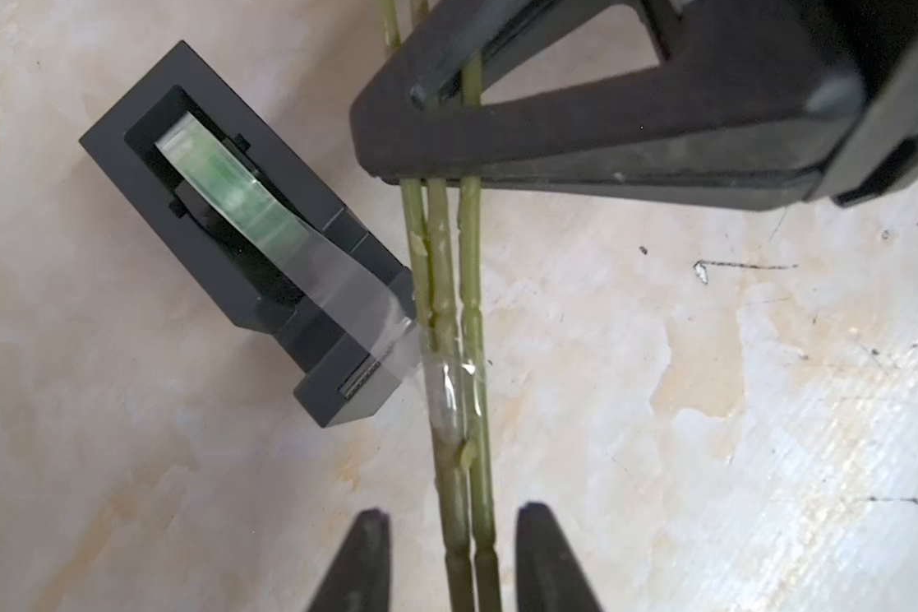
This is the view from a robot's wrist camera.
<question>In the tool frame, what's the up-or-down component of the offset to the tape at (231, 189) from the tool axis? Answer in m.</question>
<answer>Up: 0.029 metres</answer>
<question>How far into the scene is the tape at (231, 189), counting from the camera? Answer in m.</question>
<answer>0.152 metres</answer>
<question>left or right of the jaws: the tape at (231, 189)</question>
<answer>Left</answer>
